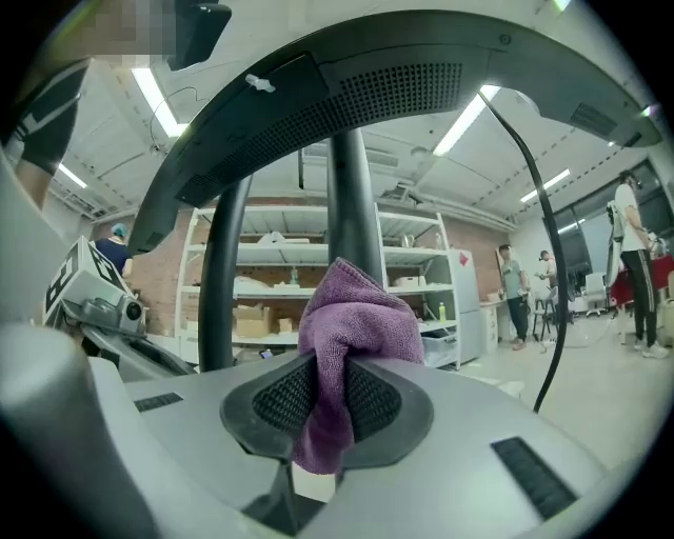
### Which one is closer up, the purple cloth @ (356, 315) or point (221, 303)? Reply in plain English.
The nearer to the camera, of the purple cloth @ (356, 315) and point (221, 303), is the purple cloth @ (356, 315).

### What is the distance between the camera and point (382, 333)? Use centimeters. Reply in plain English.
The camera sees point (382, 333) at a depth of 9.4 cm.

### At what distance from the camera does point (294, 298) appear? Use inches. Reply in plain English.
Seen from the camera, point (294, 298) lies at a depth of 79.4 in.

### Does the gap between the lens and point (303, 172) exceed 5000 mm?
No

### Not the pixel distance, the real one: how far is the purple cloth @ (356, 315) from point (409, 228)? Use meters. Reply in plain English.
In the real scene, the purple cloth @ (356, 315) and point (409, 228) are separated by 2.363 m, point to point.

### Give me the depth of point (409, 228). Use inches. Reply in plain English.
The camera is separated from point (409, 228) by 83.2 in.

